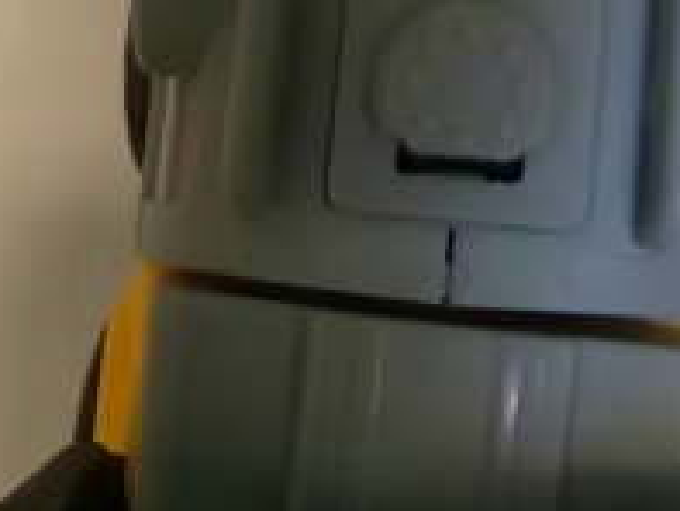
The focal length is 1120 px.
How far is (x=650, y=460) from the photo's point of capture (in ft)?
0.256

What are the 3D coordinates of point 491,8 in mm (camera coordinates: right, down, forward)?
(10, -17, 75)

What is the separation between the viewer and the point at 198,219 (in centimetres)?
8.0

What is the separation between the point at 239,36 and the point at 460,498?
0.116 ft

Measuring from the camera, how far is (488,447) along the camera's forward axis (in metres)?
0.077

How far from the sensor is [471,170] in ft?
0.250

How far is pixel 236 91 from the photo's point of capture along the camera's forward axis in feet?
0.253

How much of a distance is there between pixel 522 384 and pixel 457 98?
0.020 metres

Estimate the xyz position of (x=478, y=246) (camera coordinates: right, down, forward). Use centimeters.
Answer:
(0.9, -0.1, 7.6)

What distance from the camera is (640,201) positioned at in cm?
7.7

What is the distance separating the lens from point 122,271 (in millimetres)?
153

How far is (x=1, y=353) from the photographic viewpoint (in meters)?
0.151

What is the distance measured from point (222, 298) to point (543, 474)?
0.082 feet

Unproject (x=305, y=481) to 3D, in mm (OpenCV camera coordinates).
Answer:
(-2, 15, 78)

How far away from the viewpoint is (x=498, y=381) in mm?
77
